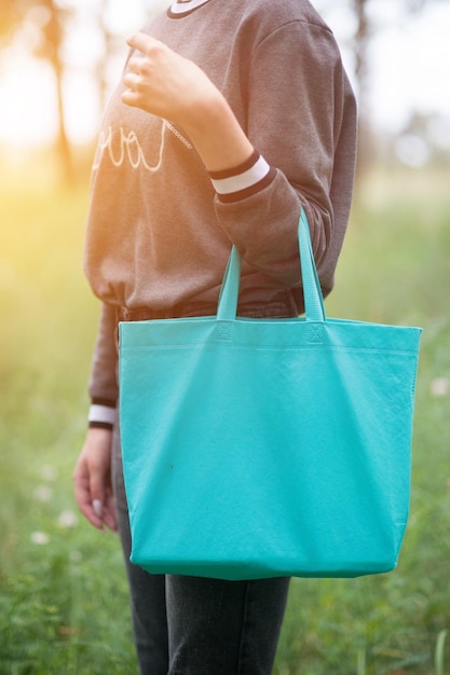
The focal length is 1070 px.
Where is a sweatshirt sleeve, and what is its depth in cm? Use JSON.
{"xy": [292, 154], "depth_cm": 143.7}
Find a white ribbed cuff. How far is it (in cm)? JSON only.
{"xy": [242, 178], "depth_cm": 135.0}
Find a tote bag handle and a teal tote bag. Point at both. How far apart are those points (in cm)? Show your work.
Tote bag handle: at (305, 275), depth ≈ 137.1 cm
Teal tote bag: at (268, 438), depth ≈ 134.1 cm
Difference across the image ≈ 21.3 cm
Depth difference = 137.1 - 134.1 = 3.0 cm
Straight-line distance = sqrt(difference across the image^2 + depth difference^2) = sqrt(21.3^2 + 3.0^2) = 21.5 cm
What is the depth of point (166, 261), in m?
1.521
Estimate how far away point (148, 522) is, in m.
1.361
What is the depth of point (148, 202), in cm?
153.3
